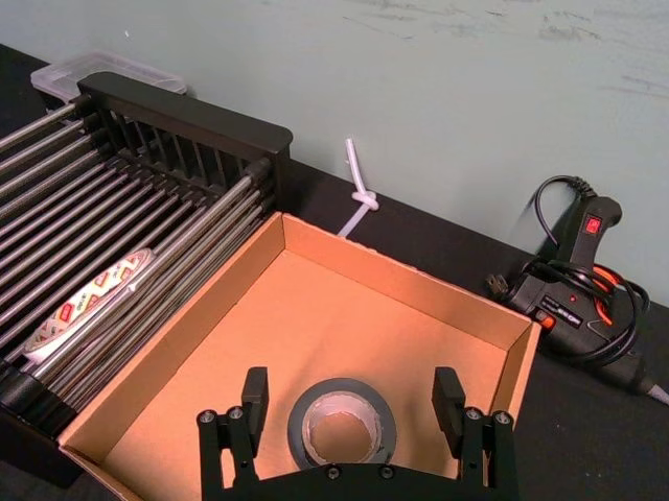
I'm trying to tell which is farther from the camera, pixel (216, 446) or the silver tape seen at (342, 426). That's the silver tape seen at (342, 426).
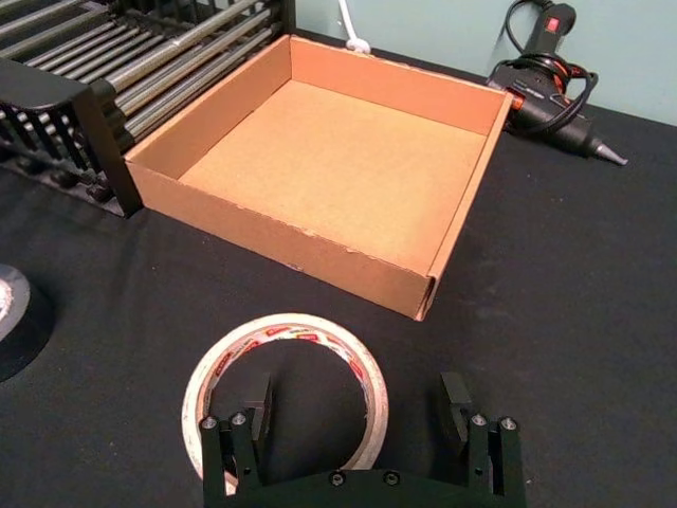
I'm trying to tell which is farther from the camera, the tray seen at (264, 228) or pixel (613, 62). That's pixel (613, 62).
